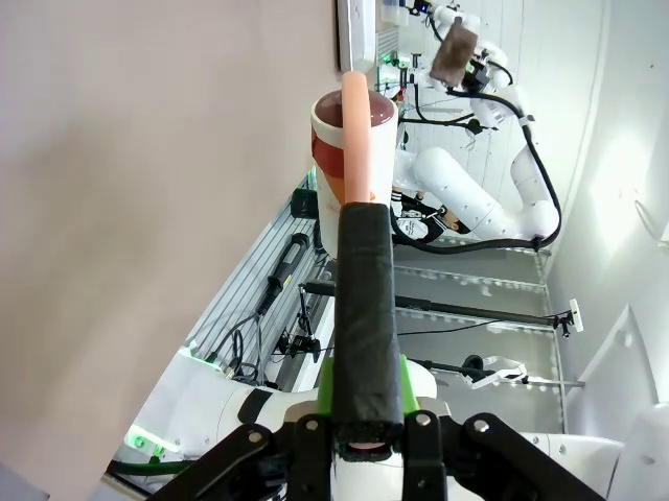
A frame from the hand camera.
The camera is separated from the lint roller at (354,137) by 16.0 centimetres.
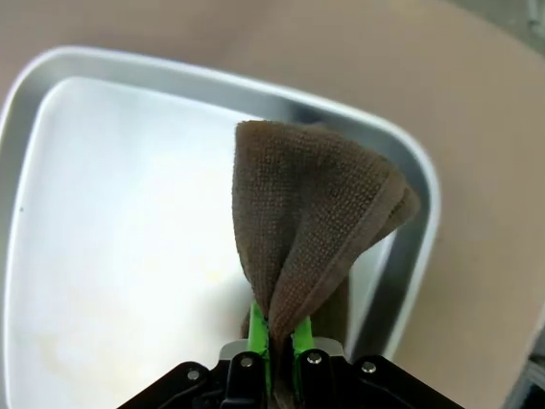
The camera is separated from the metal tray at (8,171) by 20.3 centimetres.
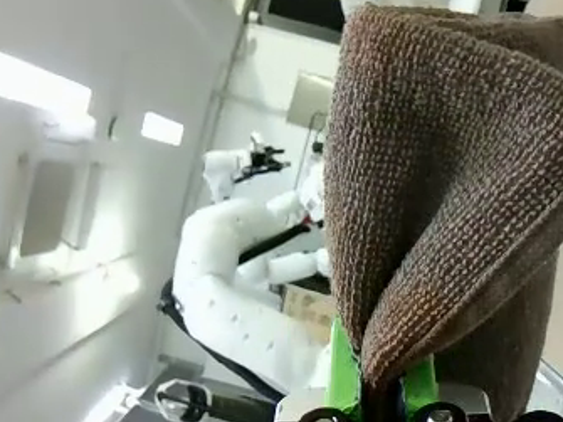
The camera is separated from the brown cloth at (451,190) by 11.8 centimetres.
